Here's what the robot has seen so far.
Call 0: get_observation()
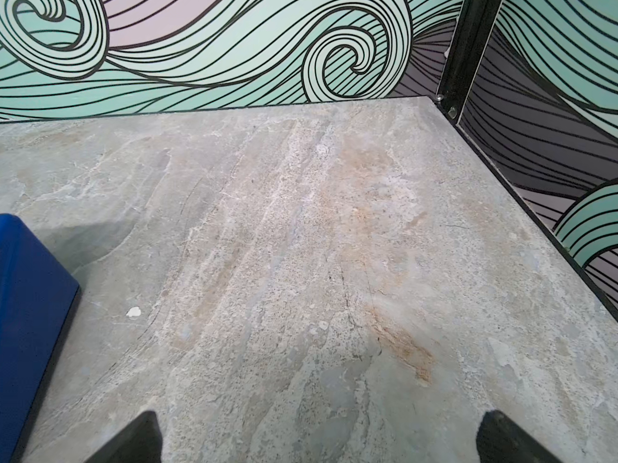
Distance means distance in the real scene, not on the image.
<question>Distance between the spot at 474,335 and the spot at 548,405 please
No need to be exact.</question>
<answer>2 in</answer>
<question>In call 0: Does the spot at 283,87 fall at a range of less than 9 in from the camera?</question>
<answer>no</answer>
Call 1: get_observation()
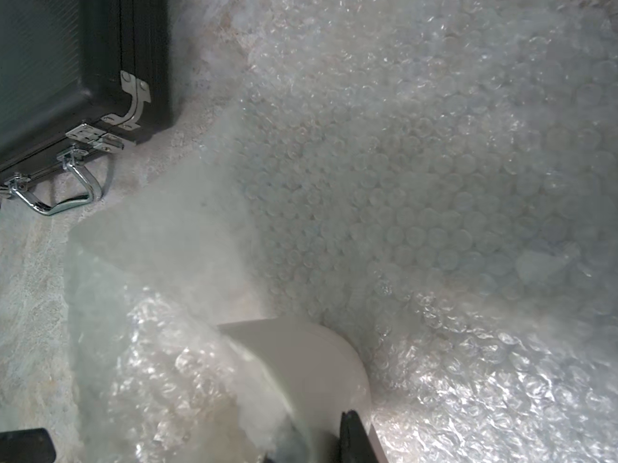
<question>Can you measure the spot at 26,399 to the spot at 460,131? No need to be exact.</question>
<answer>19 in</answer>
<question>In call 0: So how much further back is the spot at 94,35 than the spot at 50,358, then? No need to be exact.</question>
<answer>7 in</answer>
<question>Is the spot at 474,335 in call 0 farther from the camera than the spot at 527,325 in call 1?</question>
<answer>yes</answer>
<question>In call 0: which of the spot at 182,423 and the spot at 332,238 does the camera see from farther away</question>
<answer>the spot at 332,238</answer>
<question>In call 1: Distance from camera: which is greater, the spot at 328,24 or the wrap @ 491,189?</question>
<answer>the spot at 328,24</answer>
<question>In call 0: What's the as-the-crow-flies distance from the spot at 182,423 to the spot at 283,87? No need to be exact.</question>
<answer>15 in</answer>
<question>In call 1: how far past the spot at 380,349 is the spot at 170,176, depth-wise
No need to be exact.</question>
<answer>4 in</answer>
